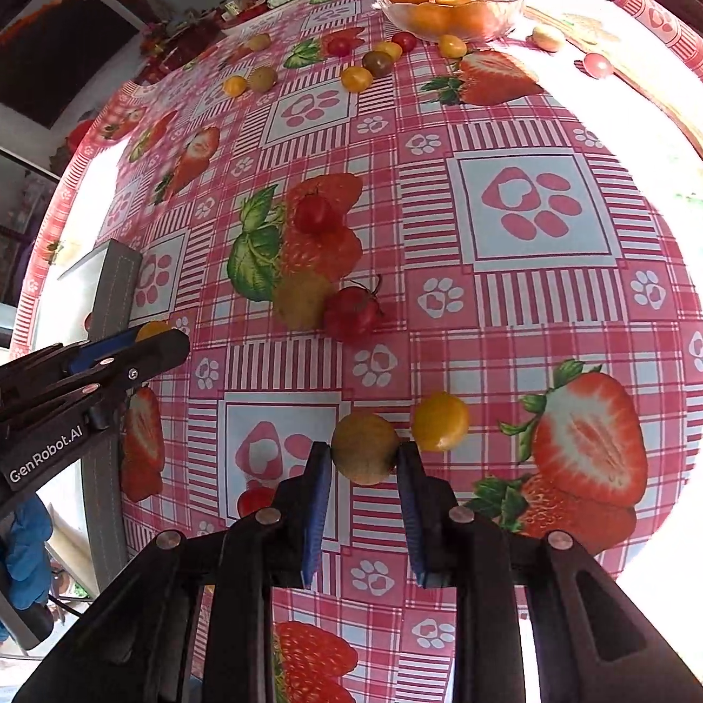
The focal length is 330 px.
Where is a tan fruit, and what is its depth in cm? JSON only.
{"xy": [365, 443], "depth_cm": 11.3}
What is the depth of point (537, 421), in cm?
11.5
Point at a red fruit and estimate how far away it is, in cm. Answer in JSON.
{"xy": [588, 443], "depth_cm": 10.6}
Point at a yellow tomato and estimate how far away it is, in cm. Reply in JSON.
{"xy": [440, 418], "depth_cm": 11.6}
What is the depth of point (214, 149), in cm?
21.9
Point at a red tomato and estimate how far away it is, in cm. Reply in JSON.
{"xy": [254, 499], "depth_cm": 14.0}
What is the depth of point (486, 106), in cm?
14.2
